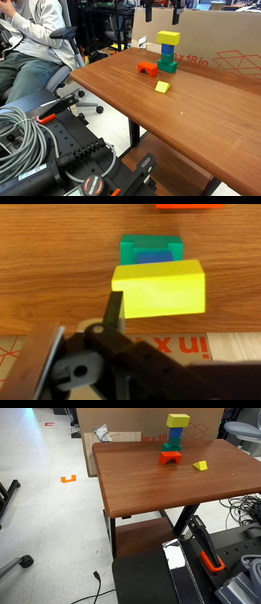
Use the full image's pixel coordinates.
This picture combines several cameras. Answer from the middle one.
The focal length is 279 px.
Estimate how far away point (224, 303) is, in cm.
31.9
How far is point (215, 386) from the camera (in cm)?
8.4
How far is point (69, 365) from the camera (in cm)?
11.0
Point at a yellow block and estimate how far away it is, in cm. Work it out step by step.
Position in the image: (163, 292)
Endpoints: (156, 262), (160, 316)
Apparent span = √((160 − 156)² + (316 − 262)²) = 54 px
Physical span ≈ 3.7 cm
Distance from the camera = focal length × physical span / apparent span = 279 × 3.7 / 54 = 19.1 cm
